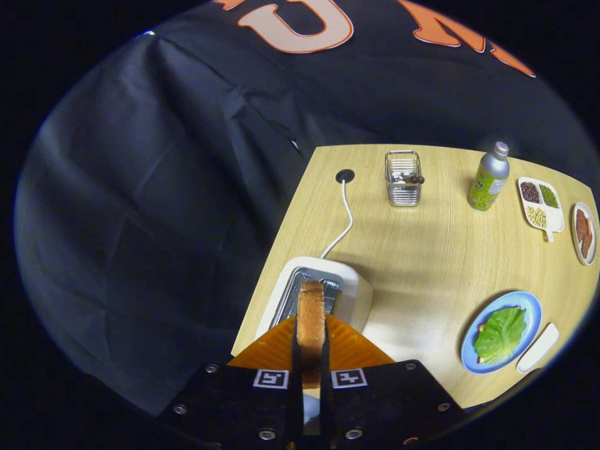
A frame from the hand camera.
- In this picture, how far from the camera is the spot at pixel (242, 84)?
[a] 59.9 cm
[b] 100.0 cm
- a
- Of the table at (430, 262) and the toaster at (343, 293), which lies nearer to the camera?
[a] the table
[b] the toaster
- b
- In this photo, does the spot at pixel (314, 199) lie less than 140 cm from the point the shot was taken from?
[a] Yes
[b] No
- a
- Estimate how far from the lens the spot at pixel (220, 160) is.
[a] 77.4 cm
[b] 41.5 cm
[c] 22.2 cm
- a
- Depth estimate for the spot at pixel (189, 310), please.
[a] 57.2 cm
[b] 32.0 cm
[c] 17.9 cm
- a
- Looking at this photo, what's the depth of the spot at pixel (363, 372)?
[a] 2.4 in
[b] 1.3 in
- a
